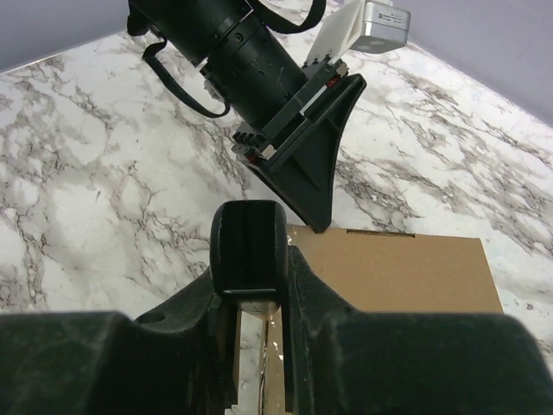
Prompt: Which is nearer to us in this shot, the spot at (317,166) or the spot at (100,39)?
Response: the spot at (317,166)

Prompt: distance camera the spot at (193,84)
Give it in centimetres.
Response: 47.1 cm

Prompt: Find the distance between the spot at (479,148) and the camera. Give it in centimetres.
Response: 44.7 cm

Prompt: Which object lies further away from the lens, the spot at (22,48) or the spot at (15,157)?
Response: the spot at (22,48)

Prompt: How much distance separates the camera from the spot at (294,26)? Give it in centimetres.
Response: 22.9 cm

Prompt: How far is the spot at (294,26) to the spot at (479,148)? Give it in centimetres.
Response: 34.0 cm

